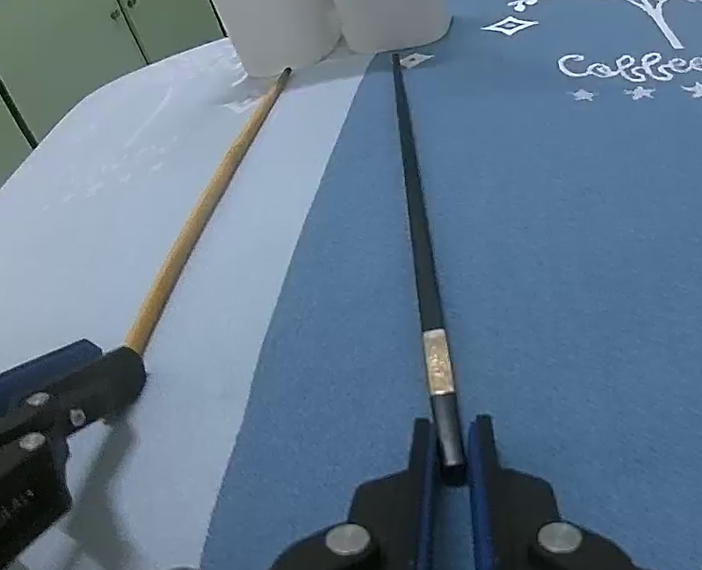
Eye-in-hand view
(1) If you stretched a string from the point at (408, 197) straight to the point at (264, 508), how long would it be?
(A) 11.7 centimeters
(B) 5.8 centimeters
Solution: A
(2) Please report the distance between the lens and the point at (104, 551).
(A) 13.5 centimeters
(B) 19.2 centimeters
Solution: A
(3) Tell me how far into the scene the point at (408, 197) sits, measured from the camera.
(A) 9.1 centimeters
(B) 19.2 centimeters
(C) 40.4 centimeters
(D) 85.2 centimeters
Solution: B
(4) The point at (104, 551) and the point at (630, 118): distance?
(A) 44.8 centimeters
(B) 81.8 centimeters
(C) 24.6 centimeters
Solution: C
